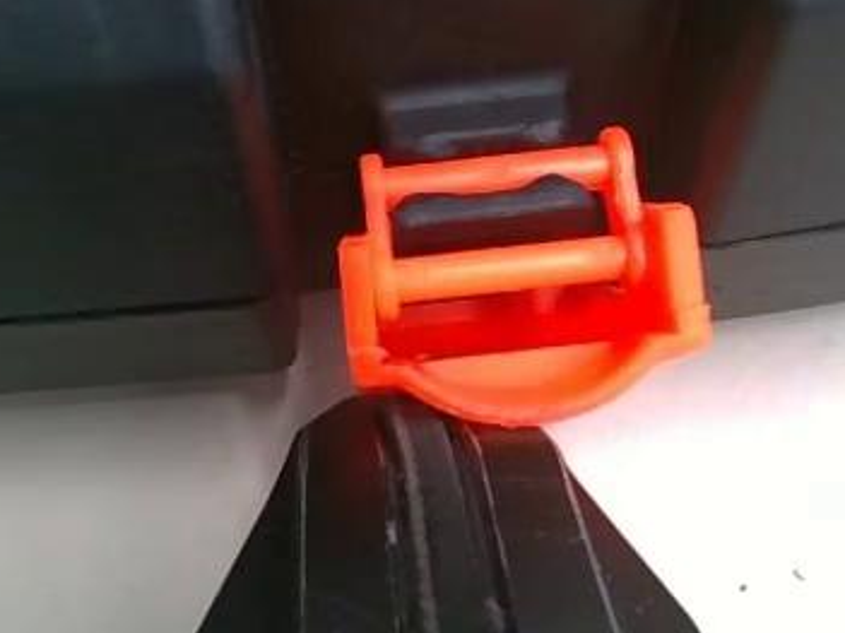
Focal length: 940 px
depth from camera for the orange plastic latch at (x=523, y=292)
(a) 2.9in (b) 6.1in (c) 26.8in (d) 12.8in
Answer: a
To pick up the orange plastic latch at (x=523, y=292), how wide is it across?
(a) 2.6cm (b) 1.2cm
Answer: a
